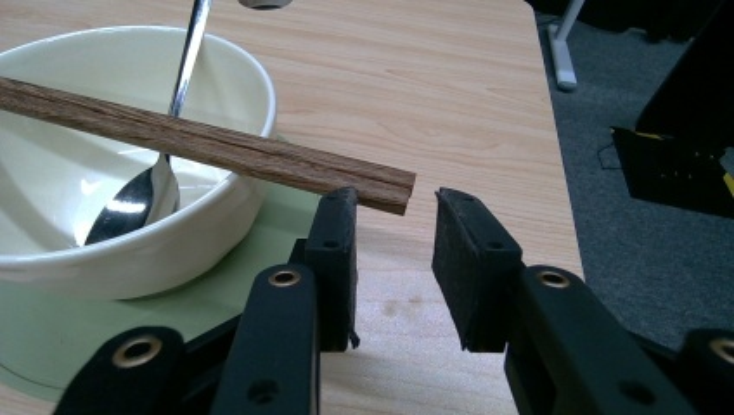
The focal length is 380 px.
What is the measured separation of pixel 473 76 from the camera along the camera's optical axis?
0.282 meters

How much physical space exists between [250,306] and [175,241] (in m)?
0.059

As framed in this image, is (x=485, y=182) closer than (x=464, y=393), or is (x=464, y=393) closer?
(x=464, y=393)

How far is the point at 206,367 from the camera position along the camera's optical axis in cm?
6.3

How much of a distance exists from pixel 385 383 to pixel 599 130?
1433 mm

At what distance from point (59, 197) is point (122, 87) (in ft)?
0.186

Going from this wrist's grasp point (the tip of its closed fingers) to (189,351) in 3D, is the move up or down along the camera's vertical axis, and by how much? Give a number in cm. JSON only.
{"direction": "down", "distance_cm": 1.7}

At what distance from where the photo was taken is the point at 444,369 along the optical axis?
150 mm

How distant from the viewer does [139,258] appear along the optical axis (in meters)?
0.106

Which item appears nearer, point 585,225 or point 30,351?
point 30,351

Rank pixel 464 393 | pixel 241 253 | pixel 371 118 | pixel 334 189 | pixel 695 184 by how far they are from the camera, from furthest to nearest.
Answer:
pixel 695 184, pixel 371 118, pixel 241 253, pixel 464 393, pixel 334 189

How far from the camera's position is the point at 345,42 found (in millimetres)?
303

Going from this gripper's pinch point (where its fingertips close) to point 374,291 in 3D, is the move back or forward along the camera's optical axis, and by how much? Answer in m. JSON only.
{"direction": "forward", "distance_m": 0.057}

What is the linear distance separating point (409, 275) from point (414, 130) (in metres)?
0.104

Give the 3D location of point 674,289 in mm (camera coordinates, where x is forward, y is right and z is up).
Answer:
(919, 759, -203)

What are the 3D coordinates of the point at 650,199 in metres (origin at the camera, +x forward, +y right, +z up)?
(1.078, 0.820, 0.022)

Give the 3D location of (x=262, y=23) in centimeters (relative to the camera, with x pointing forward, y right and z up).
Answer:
(31.6, -8.8, 15.5)

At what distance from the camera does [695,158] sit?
1178 millimetres

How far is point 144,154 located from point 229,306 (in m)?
0.091

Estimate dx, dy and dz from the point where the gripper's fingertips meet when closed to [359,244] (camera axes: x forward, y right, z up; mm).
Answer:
(71, -12, -12)

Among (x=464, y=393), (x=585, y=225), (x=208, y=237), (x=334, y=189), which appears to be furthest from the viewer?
(x=585, y=225)

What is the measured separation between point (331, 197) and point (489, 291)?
0.042m

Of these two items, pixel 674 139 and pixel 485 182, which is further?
pixel 674 139

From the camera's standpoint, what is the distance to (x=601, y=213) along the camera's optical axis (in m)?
1.059

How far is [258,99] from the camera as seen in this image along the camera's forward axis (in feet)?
0.502

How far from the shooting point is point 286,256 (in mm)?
173

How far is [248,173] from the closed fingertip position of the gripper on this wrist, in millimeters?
48
